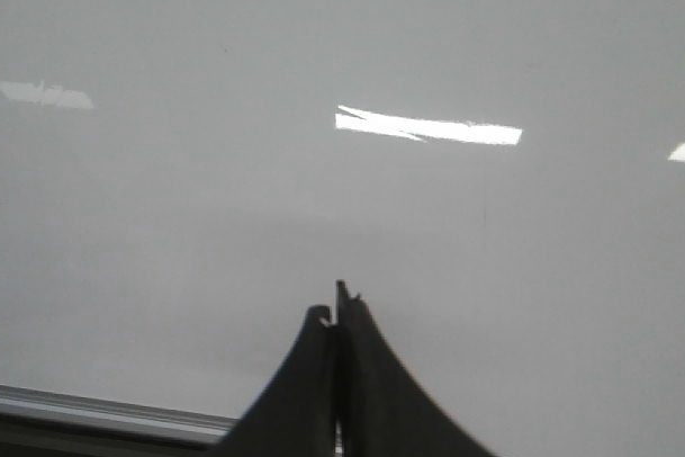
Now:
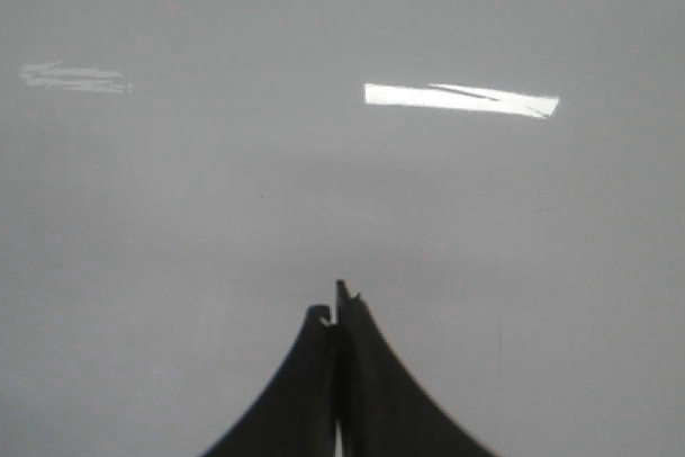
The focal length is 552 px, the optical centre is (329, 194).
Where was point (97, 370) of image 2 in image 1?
[24, 257]
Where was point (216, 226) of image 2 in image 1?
[169, 88]
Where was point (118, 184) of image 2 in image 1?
[60, 41]
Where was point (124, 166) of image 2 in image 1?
[67, 20]
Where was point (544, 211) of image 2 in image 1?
[530, 66]
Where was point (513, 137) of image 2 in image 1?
out of view
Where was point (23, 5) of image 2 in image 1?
out of view
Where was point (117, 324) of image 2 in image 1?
[50, 202]
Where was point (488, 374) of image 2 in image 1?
[468, 247]
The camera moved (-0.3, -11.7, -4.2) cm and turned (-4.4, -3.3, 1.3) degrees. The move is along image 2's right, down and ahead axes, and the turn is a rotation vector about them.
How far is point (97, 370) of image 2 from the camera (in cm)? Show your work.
In image 1: (24, 257)
Lens distortion: small
With the camera's turn undone = (24, 257) rotated by (4.4, 3.3, -1.3) degrees = (67, 219)
Shift in y = 219 - 370 = -151 px
Pixels from centre = 219 - 194 = 25 px
Depth = (focal length · move down - pixels from centre · move ahead) / shift = (552 · (-11.7) - 25 · (-4.2)) / (-151) = (-6458.4 - (-105)) / (-151) = -6353.4 / (-151) = 42.1 cm
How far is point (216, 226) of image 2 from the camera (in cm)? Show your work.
In image 1: (169, 88)
Lens distortion: small
With the camera's turn undone = (169, 88) rotated by (4.4, 3.3, -1.3) degrees = (198, 49)
Shift in y = 49 - 226 = -177 px
Pixels from centre = 49 - 194 = -145 px
Depth = (focal length · move down - pixels from centre · move ahead) / shift = (552 · (-11.7) - (-145) · (-4.2)) / (-177) = (-6458.4 - 609) / (-177) = -7067.4 / (-177) = 39.9 cm
